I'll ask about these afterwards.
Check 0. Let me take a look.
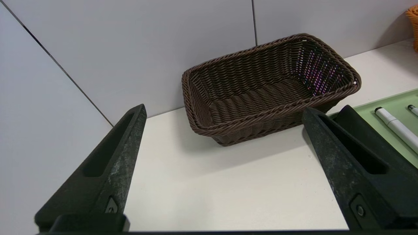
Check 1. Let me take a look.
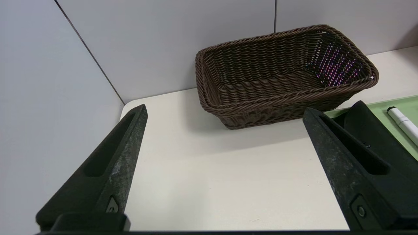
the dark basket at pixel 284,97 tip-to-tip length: 29.9 cm
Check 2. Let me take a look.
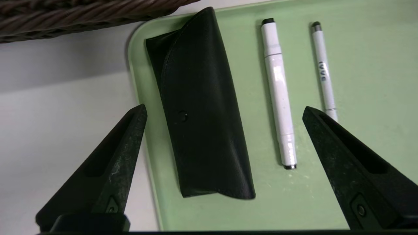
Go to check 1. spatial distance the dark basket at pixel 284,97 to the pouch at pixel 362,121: 14.2 cm
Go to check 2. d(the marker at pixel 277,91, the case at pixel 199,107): 8.4 cm
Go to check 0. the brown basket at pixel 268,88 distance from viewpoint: 50.6 cm
